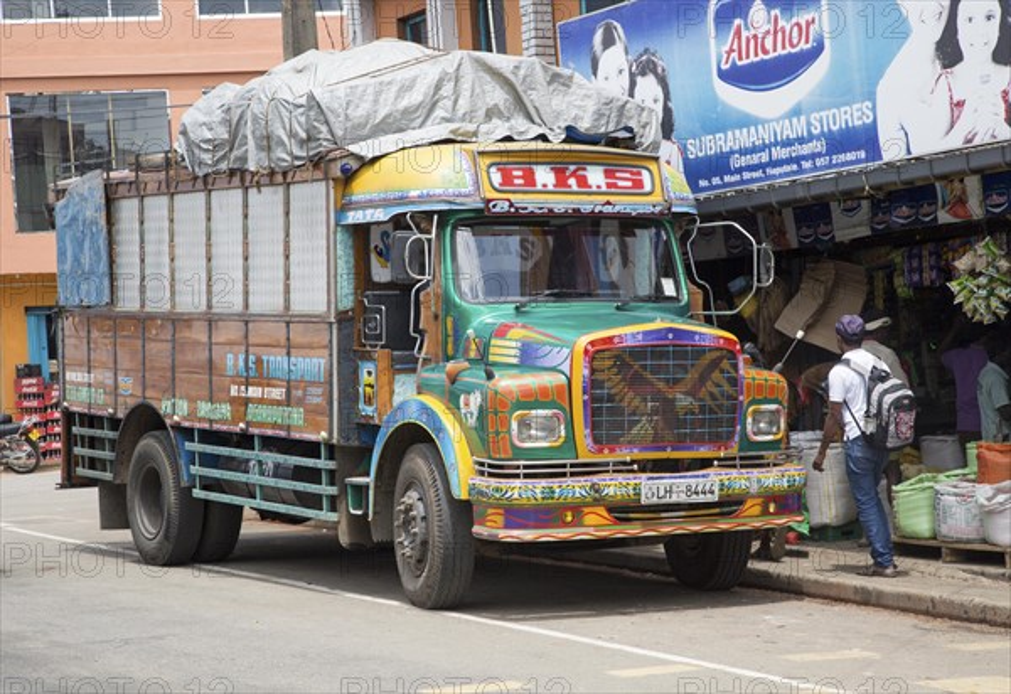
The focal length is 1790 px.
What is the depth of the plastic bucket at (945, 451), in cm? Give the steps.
Endpoints: (920, 452), (963, 452)
Actual span ≈ 34.8 cm
Span in pixels = 963 - 920 = 43 px
Depth = focal length · actual span / span in pixels = 1790 · 34.8 / 43 = 1448.7 cm
